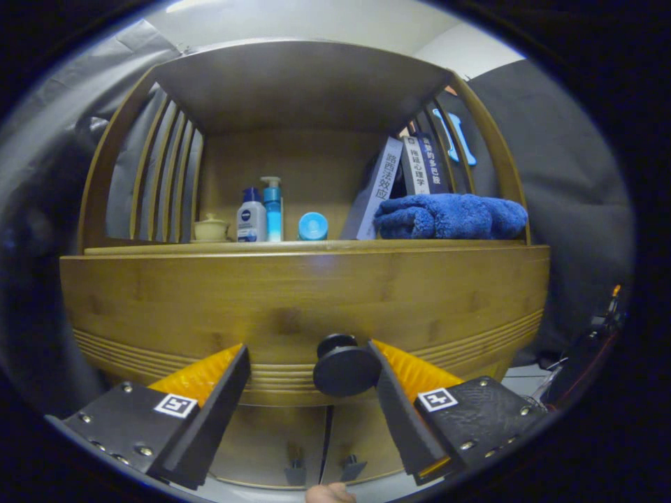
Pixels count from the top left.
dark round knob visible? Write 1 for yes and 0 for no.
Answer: 1
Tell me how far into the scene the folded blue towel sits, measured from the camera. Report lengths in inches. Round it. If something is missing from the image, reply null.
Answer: 8 inches
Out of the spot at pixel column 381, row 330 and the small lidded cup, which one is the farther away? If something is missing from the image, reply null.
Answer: The small lidded cup
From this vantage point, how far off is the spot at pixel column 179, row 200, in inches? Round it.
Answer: 15 inches
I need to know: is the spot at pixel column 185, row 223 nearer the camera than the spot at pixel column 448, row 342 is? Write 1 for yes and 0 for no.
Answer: 0
